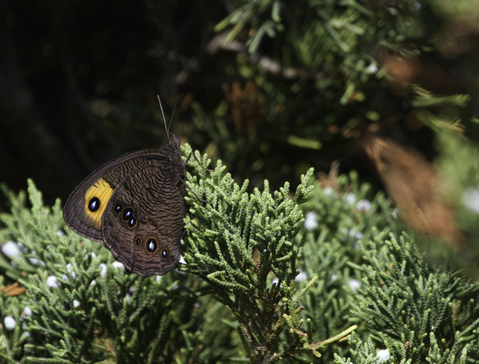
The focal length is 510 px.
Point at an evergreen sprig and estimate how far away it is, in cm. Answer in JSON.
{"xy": [249, 257], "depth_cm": 10.3}
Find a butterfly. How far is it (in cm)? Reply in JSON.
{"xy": [135, 207], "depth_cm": 12.9}
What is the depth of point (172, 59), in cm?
18.1
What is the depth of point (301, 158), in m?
0.179
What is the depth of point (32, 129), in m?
0.180
